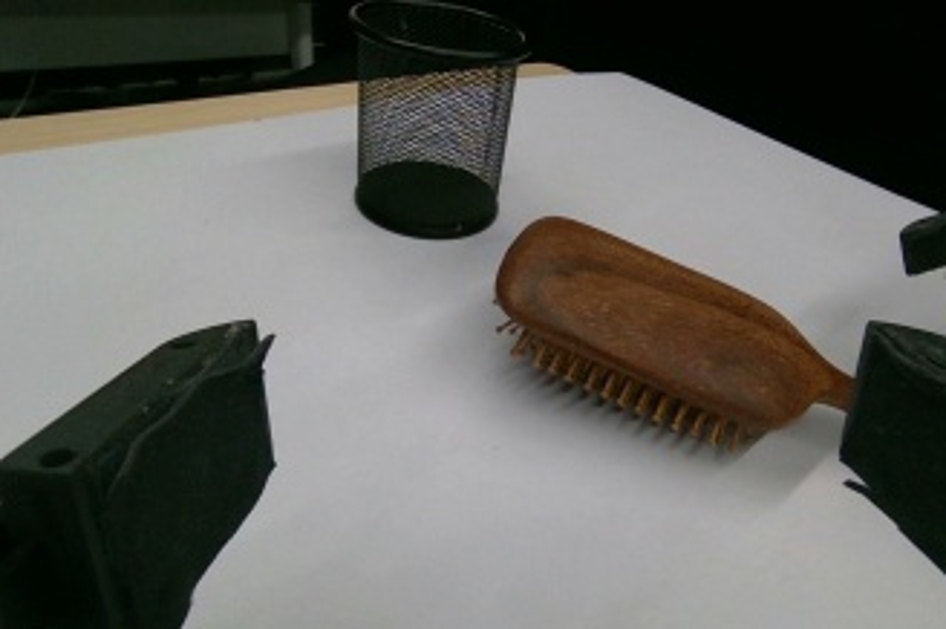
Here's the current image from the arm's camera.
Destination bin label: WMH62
Prompt: The brush @ <641, 327> vs the cup @ <436, 122>, which is nearer the lens?
Response: The brush

Prompt: Quick question, how long is the brush @ <641, 327>?
Response: 130 mm

Prompt: What's the spatial distance between the cup @ <436, 122> and the brush @ <641, 327>?
Response: 148 mm

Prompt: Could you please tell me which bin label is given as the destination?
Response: The destination bin label is WMH62.

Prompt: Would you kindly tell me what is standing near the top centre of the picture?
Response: It is a black mesh container with an open top.

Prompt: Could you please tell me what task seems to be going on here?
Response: The gripper seems to be reaching around objects on a table, perhaps to pick one up.

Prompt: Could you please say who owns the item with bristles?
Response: Sorry, the photo can't show that.

